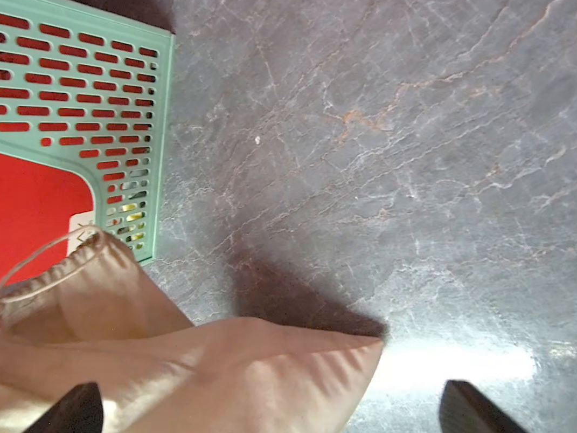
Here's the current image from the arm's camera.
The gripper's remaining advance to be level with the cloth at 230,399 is 0.117 metres.
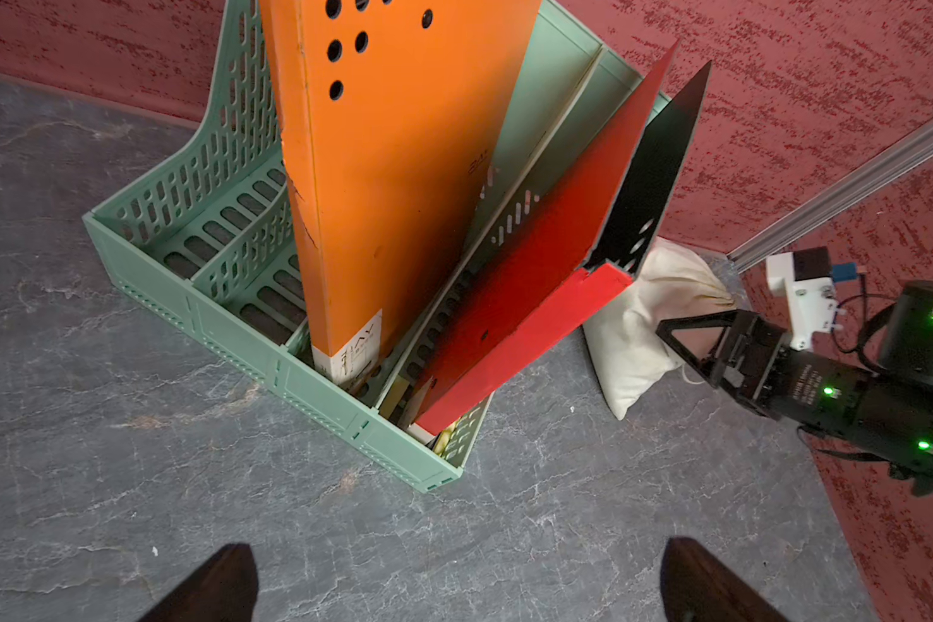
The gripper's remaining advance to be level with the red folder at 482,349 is 0.140 metres.
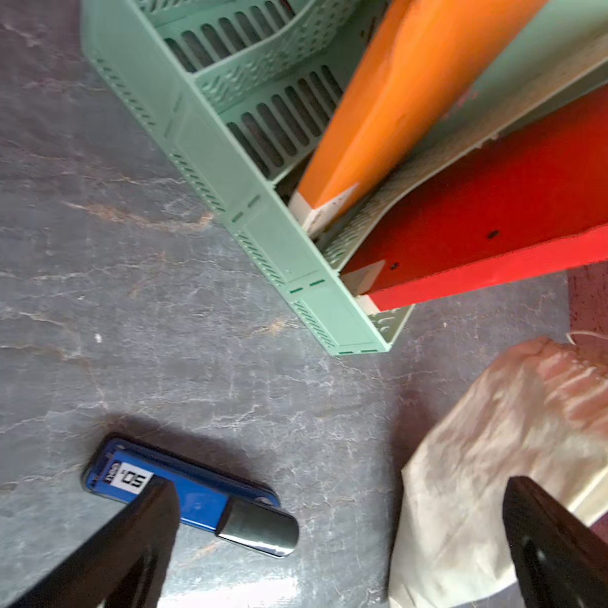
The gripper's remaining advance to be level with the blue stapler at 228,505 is 0.091 metres.
